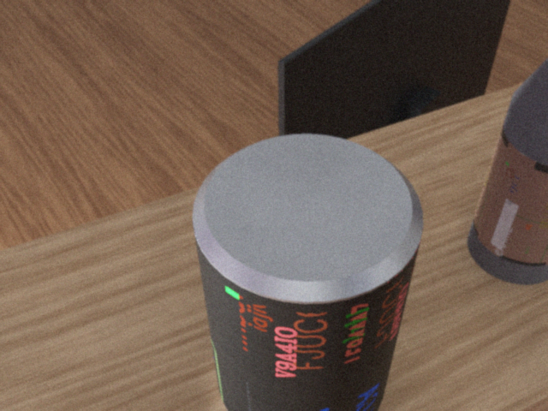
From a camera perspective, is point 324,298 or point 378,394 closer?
point 324,298

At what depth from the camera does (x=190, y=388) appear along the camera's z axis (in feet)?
0.884

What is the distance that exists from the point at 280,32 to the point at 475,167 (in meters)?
1.221

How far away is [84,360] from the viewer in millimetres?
280

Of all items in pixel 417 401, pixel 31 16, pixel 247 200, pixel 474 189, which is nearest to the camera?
pixel 247 200

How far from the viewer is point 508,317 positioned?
293 millimetres

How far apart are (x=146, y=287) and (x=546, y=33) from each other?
1.465 meters

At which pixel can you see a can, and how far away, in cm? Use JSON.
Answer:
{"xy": [306, 272], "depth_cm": 17.5}

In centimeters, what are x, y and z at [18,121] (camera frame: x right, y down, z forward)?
(-53.2, -17.5, 127.6)

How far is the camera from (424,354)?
280 mm

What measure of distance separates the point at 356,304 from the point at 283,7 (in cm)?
152.9

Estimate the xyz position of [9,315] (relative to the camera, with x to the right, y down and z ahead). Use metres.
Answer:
(-0.128, 0.053, 0.298)

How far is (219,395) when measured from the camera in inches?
10.52

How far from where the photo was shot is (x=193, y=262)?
1.049ft

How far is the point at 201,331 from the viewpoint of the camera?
29.0 cm

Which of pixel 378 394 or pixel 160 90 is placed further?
pixel 160 90

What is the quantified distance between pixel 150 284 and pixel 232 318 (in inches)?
4.97

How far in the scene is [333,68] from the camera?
2.106 feet
